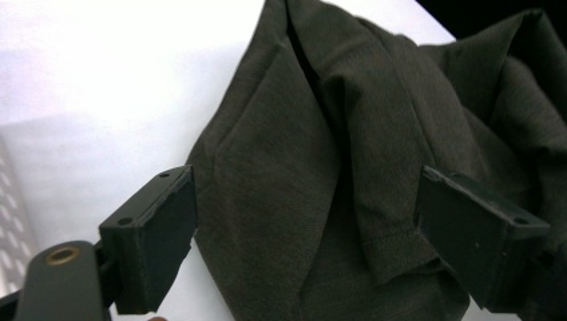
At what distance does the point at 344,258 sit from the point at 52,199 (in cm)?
19.2

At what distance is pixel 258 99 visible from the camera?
182 mm

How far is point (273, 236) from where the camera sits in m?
0.163

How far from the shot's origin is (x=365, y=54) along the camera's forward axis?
0.184 m

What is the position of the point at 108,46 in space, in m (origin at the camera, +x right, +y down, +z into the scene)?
(-0.161, -0.106, 0.267)

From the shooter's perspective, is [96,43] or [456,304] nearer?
[456,304]

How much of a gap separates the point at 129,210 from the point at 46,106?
20.9cm

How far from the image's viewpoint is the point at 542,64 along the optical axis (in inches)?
7.71

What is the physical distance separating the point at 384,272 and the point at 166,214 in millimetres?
132

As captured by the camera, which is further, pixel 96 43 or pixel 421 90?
pixel 96 43

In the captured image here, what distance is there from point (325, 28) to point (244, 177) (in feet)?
0.384

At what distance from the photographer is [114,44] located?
26.9cm

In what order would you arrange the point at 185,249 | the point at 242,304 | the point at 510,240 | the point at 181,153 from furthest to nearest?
the point at 181,153
the point at 242,304
the point at 185,249
the point at 510,240

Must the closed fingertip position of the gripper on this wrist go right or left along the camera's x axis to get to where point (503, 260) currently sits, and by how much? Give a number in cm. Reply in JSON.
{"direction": "right", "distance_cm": 3.7}

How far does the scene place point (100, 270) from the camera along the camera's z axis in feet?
0.203

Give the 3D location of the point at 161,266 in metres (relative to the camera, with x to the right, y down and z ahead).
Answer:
(-0.031, 0.028, 0.075)

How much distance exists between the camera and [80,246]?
0.216 ft

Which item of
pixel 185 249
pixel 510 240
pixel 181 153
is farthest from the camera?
pixel 181 153

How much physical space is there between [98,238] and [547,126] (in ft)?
0.891

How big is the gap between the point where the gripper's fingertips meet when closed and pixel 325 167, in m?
0.082

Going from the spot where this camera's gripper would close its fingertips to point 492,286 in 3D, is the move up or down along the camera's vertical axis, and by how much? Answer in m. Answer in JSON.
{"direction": "down", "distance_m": 0.022}

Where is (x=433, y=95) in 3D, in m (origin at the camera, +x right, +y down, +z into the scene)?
(0.097, -0.041, 0.183)

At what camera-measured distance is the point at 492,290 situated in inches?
2.56

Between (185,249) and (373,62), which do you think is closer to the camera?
(185,249)

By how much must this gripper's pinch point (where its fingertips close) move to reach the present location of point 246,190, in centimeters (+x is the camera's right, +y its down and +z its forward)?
(-3.1, 1.1, 5.8)

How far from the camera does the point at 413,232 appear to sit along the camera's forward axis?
0.522 ft

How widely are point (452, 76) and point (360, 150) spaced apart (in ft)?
0.412
